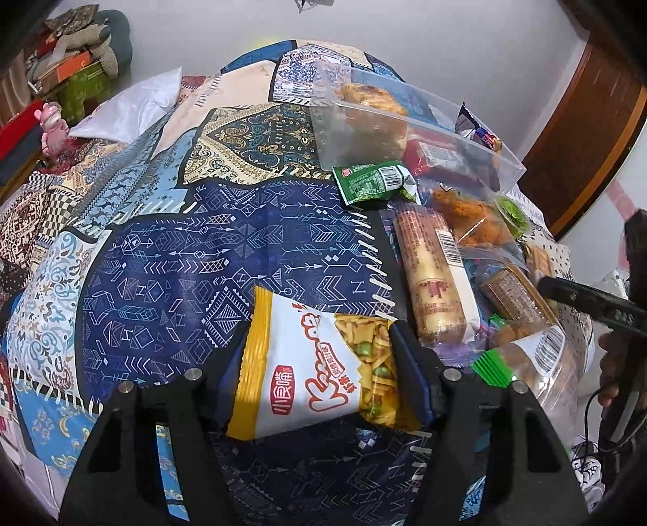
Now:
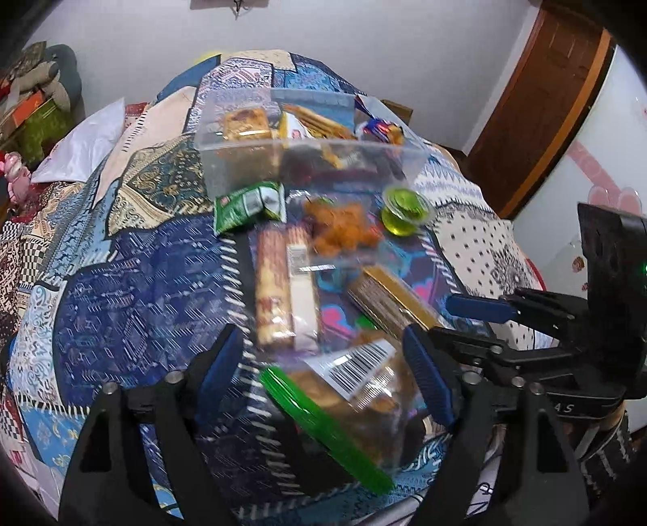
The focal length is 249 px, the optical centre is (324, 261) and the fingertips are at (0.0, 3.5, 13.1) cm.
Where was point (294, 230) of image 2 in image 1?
[436, 216]
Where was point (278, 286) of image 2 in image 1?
[440, 270]
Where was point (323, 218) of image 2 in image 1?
[466, 209]
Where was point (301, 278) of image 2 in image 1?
[457, 266]
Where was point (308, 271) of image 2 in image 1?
[460, 259]
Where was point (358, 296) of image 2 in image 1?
[497, 291]
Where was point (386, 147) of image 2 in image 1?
[494, 155]
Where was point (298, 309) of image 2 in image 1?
[462, 297]
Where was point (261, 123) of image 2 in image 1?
[391, 101]
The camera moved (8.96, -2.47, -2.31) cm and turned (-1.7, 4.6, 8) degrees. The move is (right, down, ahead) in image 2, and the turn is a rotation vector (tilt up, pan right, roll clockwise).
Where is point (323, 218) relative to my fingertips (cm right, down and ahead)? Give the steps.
Match in image 1: (466, 209)
Lens distortion: too large to triangulate
Depth by eye ≈ 19.9 cm
Right of the camera = (x - centre x) * depth / focal length = (323 - 324) * 19.9 / 249 = -0.1 cm
Down from the camera = (y - centre y) * depth / focal length = (218 - 261) * 19.9 / 249 = -3.4 cm
From the fingertips = (right, down, depth) - fingertips = (-0.1, -3.4, 19.9) - (0.0, 3.5, 13.1) = (-0.1, -6.9, 6.8) cm
Between the fingers? no
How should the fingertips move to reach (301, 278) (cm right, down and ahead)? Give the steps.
Match in image 1: (457, 266)
Lens distortion: too large to triangulate
Depth by eye ≈ 17.3 cm
Right of the camera = (x - centre x) * depth / focal length = (301 - 324) * 17.3 / 249 = -1.6 cm
Down from the camera = (y - centre y) * depth / focal length = (278 - 261) * 17.3 / 249 = 1.2 cm
From the fingertips = (right, down, depth) - fingertips = (-1.6, 1.2, 17.3) - (0.0, 3.5, 13.1) = (-1.6, -2.3, 4.2) cm
Between the fingers? no
